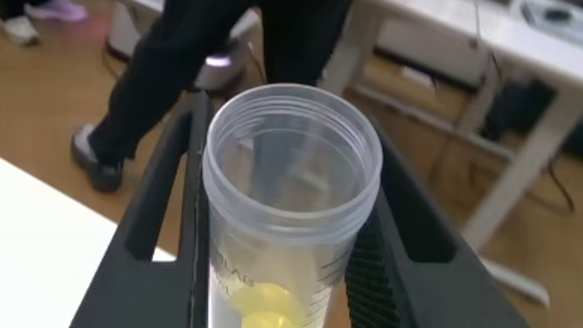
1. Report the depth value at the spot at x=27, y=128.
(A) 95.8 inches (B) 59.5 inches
B
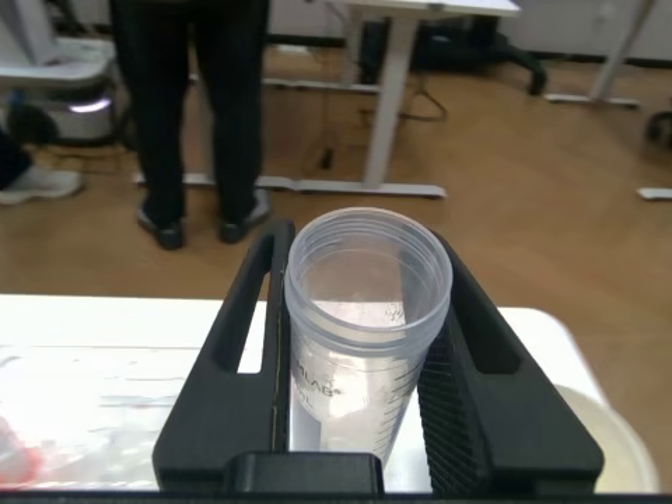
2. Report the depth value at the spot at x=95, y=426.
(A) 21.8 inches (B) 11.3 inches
B
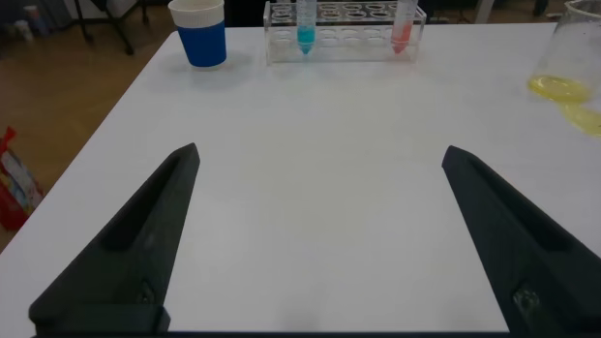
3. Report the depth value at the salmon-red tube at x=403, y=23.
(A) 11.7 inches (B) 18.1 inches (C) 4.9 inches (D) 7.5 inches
B
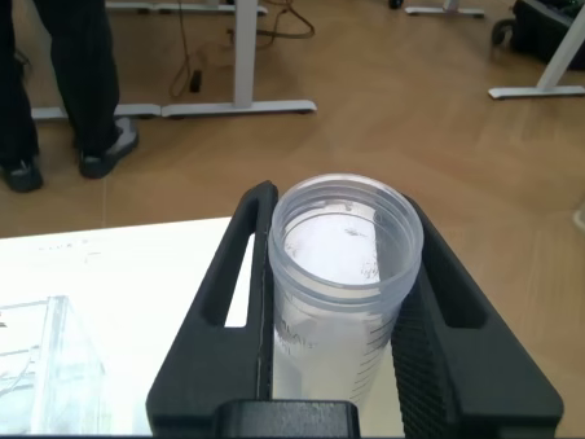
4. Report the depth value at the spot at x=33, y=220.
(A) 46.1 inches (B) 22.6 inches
A
